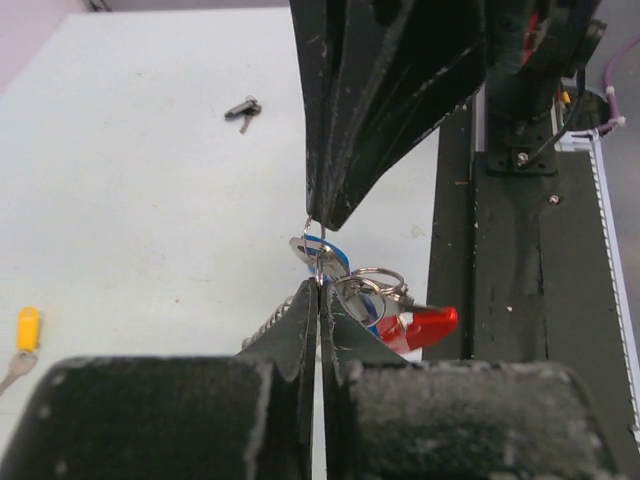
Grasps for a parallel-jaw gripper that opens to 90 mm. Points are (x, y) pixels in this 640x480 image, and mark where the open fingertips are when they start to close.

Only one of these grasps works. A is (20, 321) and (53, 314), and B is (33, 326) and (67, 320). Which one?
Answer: A

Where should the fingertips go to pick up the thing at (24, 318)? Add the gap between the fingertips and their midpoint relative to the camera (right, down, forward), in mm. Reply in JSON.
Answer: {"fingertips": [[15, 332], [51, 324]], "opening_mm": 40, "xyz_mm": [-301, 89, 402]}

